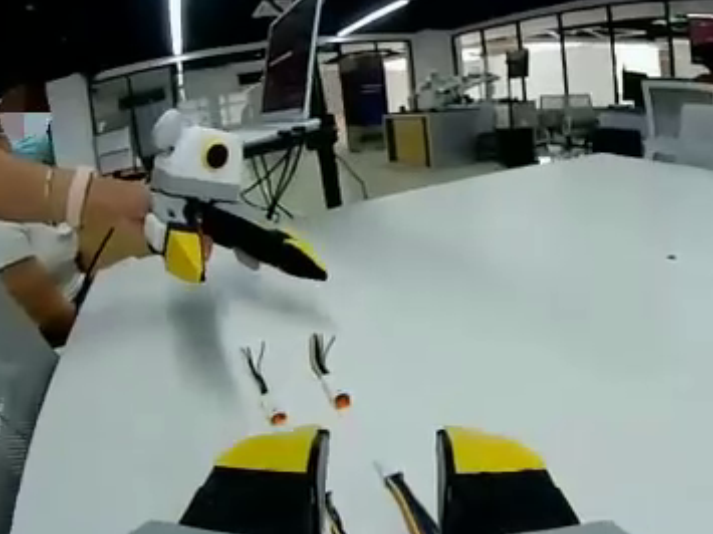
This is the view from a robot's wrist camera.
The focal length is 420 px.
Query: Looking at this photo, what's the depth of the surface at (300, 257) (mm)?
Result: 334 millimetres
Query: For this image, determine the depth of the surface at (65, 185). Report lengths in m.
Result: 0.332 metres
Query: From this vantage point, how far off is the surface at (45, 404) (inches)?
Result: 10.3 inches
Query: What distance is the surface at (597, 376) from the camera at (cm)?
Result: 23.0 centimetres
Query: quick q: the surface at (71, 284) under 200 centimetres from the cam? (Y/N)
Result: Y
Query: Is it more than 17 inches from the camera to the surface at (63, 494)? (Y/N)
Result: N
